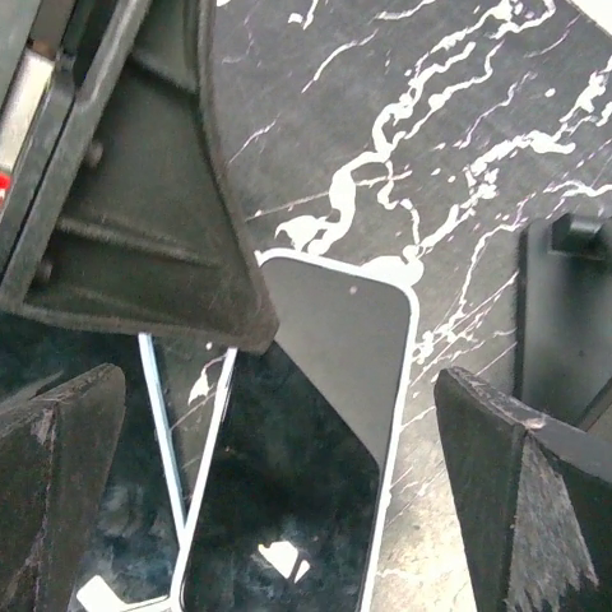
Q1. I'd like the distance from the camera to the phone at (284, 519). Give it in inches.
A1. 8.8

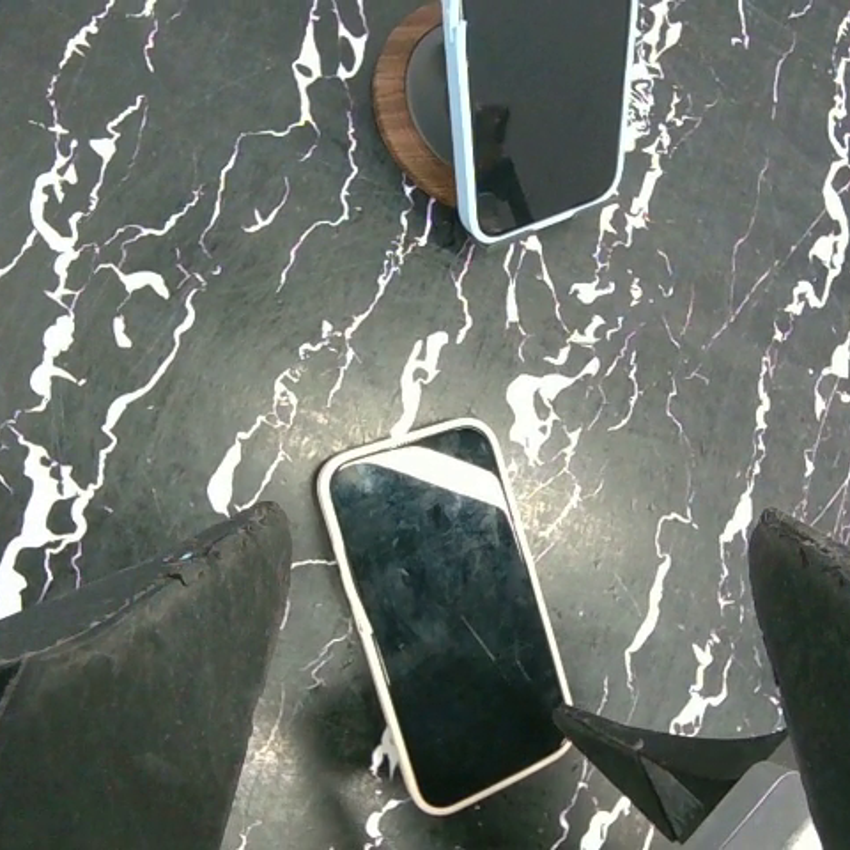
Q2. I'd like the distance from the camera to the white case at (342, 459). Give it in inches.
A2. 11.8

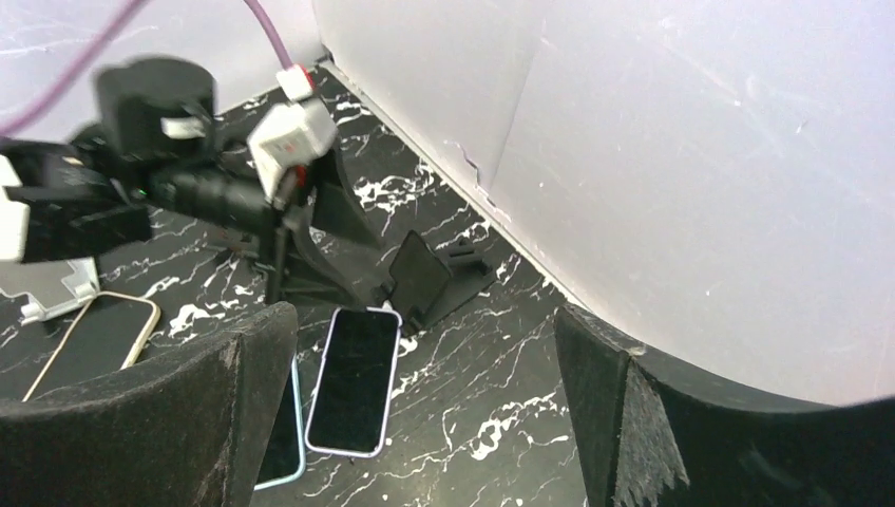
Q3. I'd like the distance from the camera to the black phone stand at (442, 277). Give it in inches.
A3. 17.5

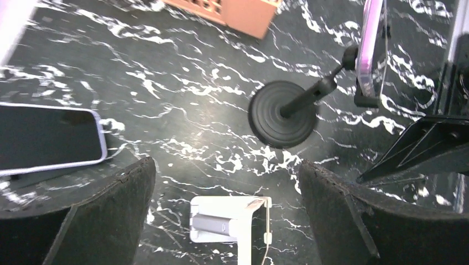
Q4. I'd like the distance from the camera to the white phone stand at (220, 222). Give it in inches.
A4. 12.2

